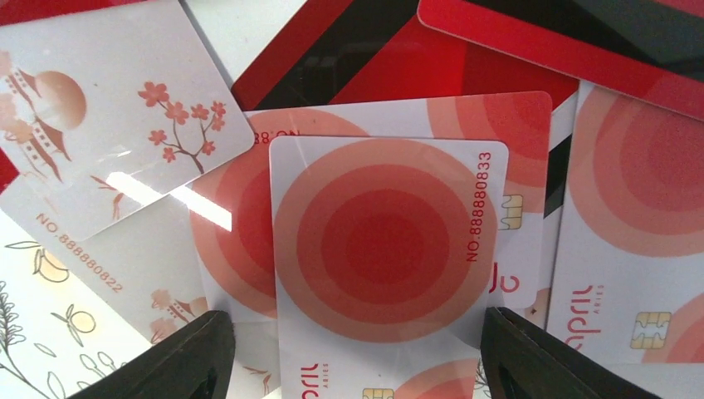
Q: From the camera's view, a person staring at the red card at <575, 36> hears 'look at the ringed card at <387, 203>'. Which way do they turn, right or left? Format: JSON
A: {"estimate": "left"}
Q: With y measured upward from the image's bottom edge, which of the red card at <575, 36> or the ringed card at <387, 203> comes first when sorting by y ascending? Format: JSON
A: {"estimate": "the ringed card"}
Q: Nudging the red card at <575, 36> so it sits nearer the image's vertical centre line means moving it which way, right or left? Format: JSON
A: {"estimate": "left"}
